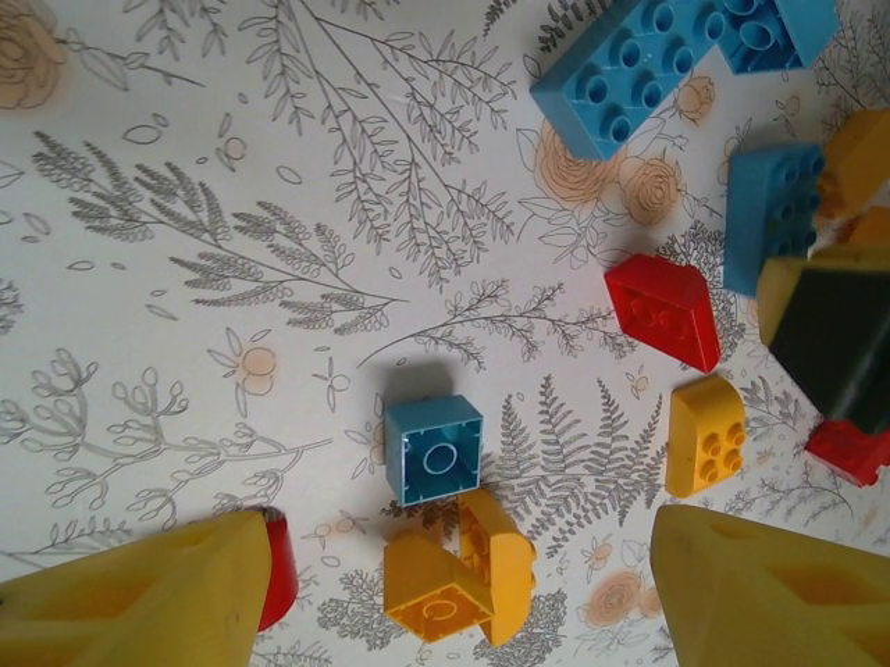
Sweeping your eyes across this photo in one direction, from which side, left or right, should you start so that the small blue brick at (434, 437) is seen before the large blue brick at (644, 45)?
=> Left.
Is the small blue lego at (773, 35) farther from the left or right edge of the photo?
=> Left.
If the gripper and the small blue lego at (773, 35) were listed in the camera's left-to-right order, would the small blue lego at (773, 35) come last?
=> Yes.
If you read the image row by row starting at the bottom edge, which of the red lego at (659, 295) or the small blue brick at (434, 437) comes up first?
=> The small blue brick.
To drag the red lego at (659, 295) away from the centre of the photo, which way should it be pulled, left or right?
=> Right.
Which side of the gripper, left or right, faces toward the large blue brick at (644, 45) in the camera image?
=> Right.
